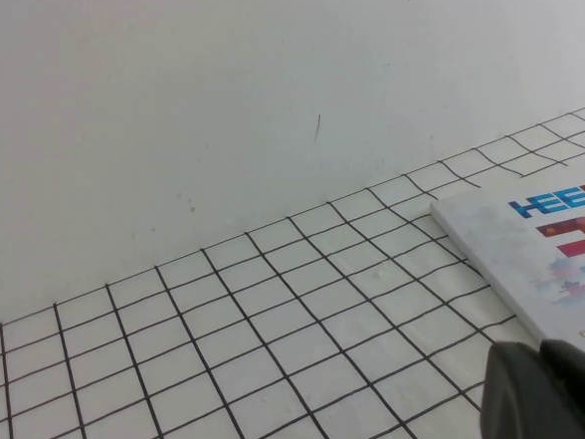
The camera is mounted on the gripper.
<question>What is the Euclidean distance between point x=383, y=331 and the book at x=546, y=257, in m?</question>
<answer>0.160 m</answer>
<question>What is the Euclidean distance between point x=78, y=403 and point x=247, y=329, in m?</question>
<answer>0.139 m</answer>
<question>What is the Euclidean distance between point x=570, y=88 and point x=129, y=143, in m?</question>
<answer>0.533 m</answer>
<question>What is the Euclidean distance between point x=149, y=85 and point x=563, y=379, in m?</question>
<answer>0.474 m</answer>
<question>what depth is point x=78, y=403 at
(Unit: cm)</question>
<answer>45.1 cm</answer>
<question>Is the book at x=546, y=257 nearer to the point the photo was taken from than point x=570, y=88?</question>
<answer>yes</answer>
